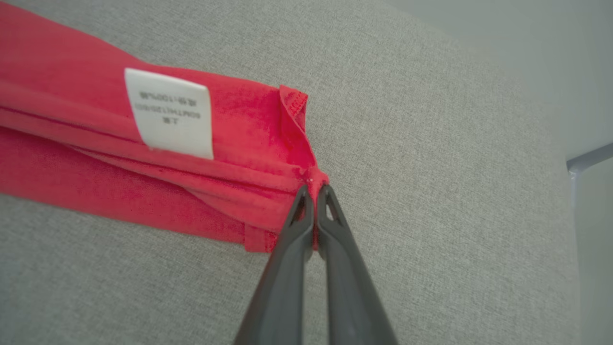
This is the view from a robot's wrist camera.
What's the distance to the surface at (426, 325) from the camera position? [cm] 14.4 centimetres from the camera.
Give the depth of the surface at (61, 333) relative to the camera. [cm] Roughly 11.0 centimetres from the viewpoint.
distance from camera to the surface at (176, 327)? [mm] Its depth is about 121 millimetres.
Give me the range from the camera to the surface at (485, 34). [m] About 0.428 metres.
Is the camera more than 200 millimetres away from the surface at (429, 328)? no
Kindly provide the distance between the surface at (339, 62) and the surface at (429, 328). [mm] Around 214 millimetres.
